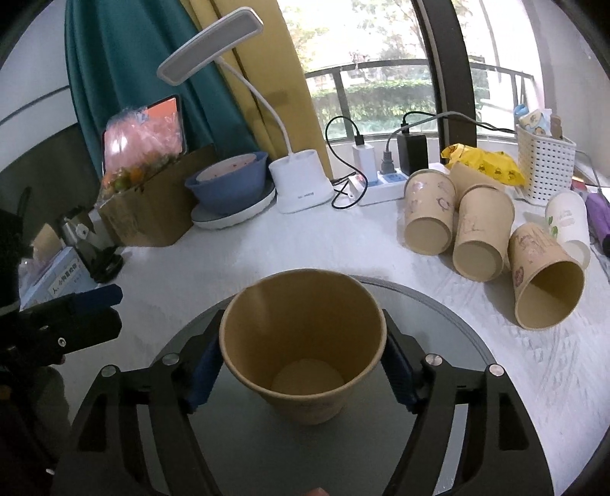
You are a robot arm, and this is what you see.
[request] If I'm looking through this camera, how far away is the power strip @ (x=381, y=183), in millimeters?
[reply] about 340 mm
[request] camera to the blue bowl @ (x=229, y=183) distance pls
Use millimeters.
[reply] about 357 mm
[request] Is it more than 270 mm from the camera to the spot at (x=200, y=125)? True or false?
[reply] true
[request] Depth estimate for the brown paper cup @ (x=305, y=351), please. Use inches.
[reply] about 5.7 in
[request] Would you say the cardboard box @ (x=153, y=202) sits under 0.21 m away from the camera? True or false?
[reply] false
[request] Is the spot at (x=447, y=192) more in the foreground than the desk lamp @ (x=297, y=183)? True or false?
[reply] true
